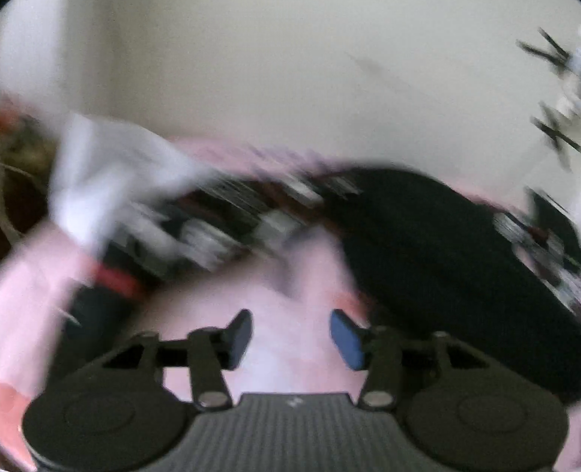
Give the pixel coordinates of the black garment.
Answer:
(456, 256)

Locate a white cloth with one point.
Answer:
[112, 174]

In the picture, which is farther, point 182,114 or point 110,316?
point 182,114

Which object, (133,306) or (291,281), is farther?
(291,281)

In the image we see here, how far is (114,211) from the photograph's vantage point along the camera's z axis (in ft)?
0.620

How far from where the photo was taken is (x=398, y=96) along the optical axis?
0.424 m

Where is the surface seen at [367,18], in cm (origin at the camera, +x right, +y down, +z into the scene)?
(12.6, -36.8, 34.7)

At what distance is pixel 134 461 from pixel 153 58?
1.863 feet

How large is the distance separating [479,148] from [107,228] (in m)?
0.616

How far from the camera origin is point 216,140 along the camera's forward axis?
19.54 inches

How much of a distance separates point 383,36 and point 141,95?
0.452 m

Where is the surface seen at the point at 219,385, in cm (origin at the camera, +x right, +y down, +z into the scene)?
(-1.9, 3.8, 6.3)

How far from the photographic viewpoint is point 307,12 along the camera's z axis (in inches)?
13.84

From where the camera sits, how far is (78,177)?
0.179 meters

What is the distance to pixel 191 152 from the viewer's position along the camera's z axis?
1.477 feet

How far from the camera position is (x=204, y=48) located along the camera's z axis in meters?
0.392

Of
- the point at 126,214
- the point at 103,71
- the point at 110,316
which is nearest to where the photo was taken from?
the point at 110,316

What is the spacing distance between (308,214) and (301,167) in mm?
153

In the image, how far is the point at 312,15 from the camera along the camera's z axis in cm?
35.4
